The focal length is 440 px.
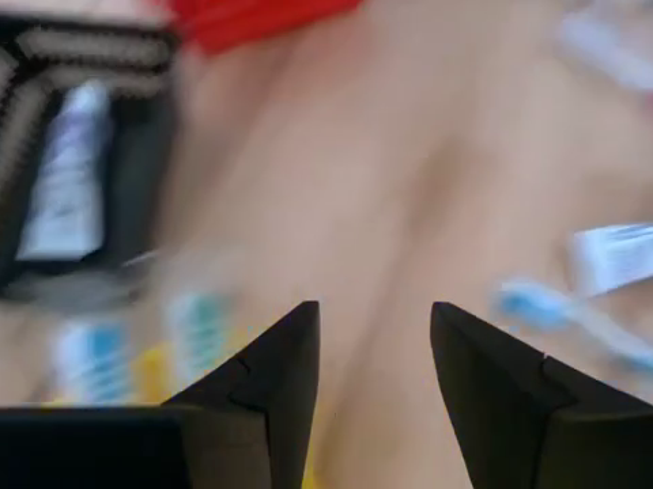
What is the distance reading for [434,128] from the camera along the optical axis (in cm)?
27.6

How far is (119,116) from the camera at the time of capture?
0.28m

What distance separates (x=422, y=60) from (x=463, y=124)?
5.4cm

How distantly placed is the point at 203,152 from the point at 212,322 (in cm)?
10.5

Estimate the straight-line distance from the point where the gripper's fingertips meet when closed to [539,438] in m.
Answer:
0.05

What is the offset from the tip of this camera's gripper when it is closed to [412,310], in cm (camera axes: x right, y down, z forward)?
(3.4, 1.6, 13.1)

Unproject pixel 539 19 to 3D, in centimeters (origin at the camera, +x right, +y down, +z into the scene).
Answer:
(14.9, -15.7, 30.2)

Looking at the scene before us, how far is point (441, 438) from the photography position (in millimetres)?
220

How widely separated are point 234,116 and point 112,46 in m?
0.07

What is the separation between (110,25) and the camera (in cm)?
23.3

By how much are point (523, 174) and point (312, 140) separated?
0.429 feet

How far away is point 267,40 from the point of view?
299 millimetres

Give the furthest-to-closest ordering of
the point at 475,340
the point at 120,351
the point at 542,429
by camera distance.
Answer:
the point at 120,351, the point at 475,340, the point at 542,429

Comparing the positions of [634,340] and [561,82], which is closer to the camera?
[634,340]

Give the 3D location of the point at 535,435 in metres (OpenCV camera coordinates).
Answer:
(0.029, 0.027, 0.060)

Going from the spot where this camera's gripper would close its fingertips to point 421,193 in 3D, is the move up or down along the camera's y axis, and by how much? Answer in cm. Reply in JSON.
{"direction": "up", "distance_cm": 5.0}

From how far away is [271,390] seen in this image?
0.06m

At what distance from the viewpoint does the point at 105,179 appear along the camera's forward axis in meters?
0.26

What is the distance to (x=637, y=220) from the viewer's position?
255mm

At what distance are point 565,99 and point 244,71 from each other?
211 mm

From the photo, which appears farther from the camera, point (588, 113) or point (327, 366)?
point (588, 113)

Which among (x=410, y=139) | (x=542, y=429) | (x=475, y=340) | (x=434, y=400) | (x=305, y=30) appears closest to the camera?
(x=542, y=429)

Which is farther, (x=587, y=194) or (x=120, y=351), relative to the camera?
(x=587, y=194)

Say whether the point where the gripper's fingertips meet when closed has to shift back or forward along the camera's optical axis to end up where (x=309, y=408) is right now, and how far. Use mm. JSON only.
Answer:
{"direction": "back", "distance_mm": 19}

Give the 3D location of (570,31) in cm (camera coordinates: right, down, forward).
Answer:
(16.4, -14.3, 29.0)

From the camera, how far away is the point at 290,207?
0.26m

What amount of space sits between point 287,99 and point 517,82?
15.1cm
